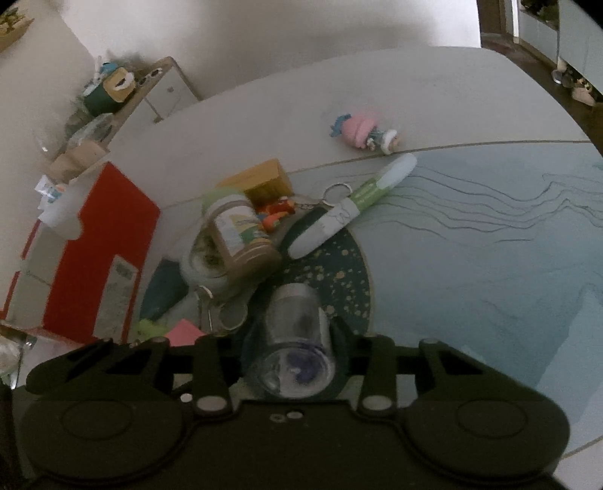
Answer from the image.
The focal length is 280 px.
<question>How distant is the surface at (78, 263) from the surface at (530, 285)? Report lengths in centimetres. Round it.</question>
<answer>40 centimetres</answer>
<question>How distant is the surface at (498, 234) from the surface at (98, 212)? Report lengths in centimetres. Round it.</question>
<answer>39 centimetres</answer>
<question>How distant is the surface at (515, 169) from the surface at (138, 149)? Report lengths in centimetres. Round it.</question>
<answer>67 centimetres</answer>
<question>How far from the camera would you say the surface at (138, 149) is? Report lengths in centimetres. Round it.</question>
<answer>53 centimetres</answer>
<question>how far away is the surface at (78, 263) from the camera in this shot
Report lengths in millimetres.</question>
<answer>223 millimetres</answer>
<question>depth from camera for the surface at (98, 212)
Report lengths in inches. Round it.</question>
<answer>10 inches</answer>
